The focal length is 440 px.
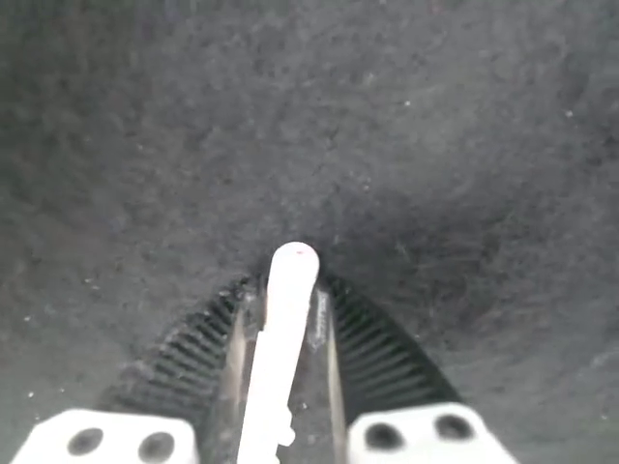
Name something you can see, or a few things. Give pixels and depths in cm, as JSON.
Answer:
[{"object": "white pen", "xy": [276, 388], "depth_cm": 13.7}]

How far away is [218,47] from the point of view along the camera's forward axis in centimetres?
9.1

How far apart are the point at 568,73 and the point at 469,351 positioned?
0.078m

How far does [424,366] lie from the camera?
9.4 cm

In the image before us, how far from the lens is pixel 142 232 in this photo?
113 mm

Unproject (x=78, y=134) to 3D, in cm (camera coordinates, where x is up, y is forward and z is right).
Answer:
(2.2, 10.3, -5.3)

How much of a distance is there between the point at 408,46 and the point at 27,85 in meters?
0.084

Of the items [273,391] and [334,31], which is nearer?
[334,31]

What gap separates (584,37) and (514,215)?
0.040m

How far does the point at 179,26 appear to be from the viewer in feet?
0.297

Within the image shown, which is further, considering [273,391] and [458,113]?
[273,391]

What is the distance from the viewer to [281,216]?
0.353 feet

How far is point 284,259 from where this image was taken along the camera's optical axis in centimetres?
11.5

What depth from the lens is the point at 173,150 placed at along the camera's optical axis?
0.102 m

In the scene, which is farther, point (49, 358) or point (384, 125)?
point (49, 358)

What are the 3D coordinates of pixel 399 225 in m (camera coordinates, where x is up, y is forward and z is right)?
(0.001, 0.107, 0.023)

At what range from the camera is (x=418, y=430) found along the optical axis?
0.256 feet
